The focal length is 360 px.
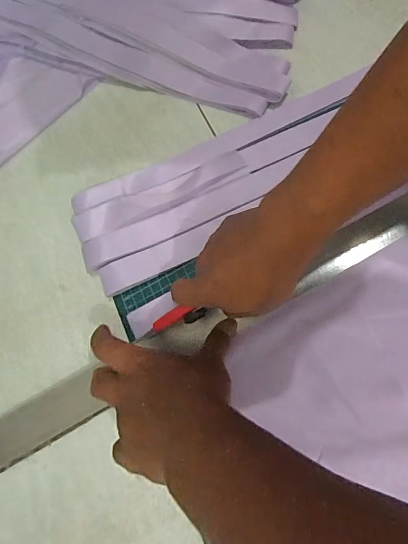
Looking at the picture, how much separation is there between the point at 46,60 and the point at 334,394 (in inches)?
20.63

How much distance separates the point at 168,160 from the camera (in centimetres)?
42.5

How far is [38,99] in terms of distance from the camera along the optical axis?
1.536ft

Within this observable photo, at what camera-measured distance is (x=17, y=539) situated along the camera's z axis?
417 mm

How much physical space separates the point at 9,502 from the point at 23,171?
12.82 inches

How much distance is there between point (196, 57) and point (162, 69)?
0.047 metres

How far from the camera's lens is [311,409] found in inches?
14.02

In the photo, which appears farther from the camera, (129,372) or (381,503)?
(129,372)

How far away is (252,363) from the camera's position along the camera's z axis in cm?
36.9

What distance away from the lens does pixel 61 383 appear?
0.418 m

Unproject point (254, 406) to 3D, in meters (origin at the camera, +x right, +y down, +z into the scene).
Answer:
(0.052, 0.111, 0.364)

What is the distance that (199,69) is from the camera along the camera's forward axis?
0.411 metres

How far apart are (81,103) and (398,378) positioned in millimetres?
480

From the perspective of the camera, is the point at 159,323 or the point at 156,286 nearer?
the point at 159,323

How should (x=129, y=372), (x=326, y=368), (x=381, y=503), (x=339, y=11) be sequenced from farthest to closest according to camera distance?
(x=339, y=11), (x=326, y=368), (x=129, y=372), (x=381, y=503)

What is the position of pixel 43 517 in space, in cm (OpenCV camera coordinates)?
(-13.0, 19.9, 41.8)

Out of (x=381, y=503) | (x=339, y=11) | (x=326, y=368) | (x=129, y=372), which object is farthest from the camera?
(x=339, y=11)

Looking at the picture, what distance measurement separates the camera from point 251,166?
0.390m

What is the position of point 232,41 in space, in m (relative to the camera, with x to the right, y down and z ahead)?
(0.035, -0.304, 0.406)

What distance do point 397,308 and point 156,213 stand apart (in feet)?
0.887

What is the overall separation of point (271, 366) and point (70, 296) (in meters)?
0.223

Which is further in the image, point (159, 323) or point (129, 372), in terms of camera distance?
point (159, 323)

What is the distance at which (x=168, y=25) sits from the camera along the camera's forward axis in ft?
1.323
